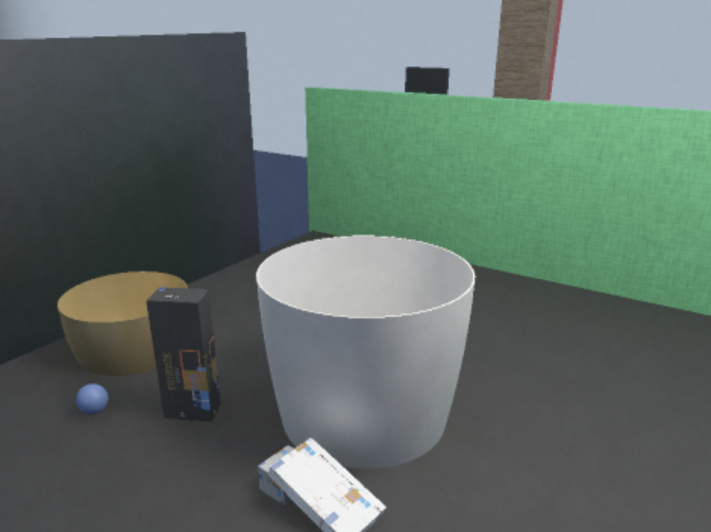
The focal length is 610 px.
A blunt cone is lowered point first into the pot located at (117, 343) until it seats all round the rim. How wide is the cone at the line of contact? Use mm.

188 millimeters

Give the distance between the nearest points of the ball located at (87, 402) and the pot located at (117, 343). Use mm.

64 millimeters

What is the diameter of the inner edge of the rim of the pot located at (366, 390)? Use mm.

250 millimeters

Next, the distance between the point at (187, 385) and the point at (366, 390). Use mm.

257 millimeters

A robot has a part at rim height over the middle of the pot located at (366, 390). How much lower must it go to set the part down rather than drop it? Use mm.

203 millimeters

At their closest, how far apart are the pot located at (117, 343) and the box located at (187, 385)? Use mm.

89 millimeters

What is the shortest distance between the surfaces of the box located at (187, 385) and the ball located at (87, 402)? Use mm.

79 millimeters

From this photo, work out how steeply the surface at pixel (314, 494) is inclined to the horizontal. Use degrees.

20 degrees

